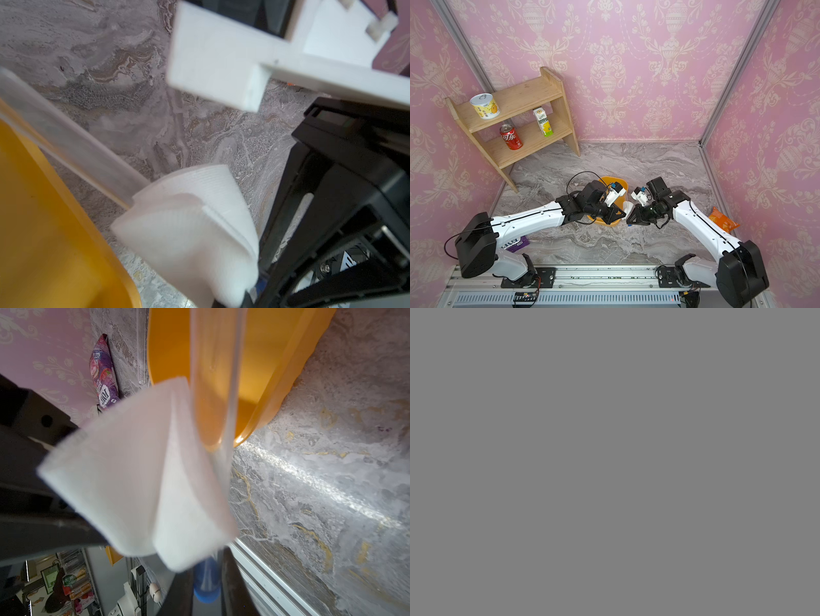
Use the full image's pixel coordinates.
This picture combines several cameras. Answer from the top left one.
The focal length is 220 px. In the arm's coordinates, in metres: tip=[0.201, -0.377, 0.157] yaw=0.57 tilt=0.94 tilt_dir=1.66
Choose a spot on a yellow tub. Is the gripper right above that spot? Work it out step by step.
Yellow tub: at (24, 256)
Spot straight below the gripper: (152, 278)
Offset right in the picture ≈ -0.096 m
Offset up in the picture ≈ 0.019 m
Picture right, in the arm's axes = (cos(yaw), sin(yaw)) = (cos(0.57), sin(0.57)) = (0.842, 0.540)
Picture up, in the arm's axes = (-sin(yaw), cos(yaw)) = (-0.540, 0.842)
Move = offset right * picture right + offset up * picture up = -0.096 * (0.842, 0.540) + 0.019 * (-0.540, 0.842) = (-0.091, -0.036) m
Goal = tip + move = (0.201, -0.377) + (-0.091, -0.036) = (0.110, -0.413) m
Distance to move = sqrt((-0.091)^2 + (-0.036)^2) = 0.098 m
Lined up (within 0.02 m)? 0.098 >= 0.02, so no
